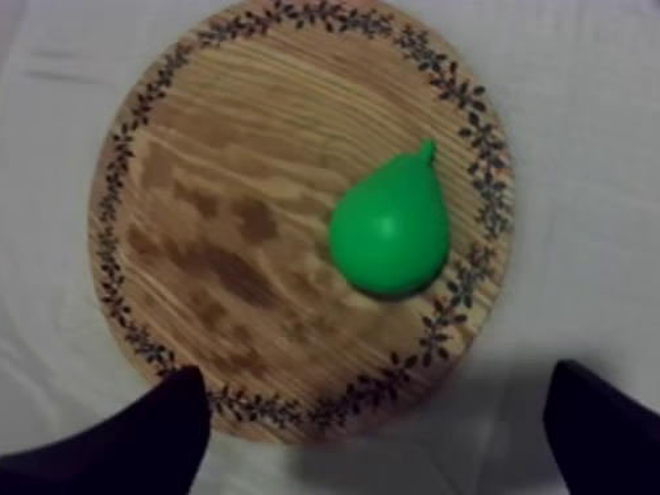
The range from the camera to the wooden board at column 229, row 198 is thirty-seven centimetres.
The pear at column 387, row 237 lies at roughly twenty-seven centimetres from the camera.
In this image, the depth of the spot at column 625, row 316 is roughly twenty-eight centimetres.
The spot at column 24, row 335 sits forty-five centimetres from the camera.
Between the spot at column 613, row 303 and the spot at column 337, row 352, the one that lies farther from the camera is the spot at column 337, row 352.
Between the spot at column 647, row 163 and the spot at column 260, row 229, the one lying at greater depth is the spot at column 260, row 229.
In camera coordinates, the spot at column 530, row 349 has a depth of thirty centimetres.
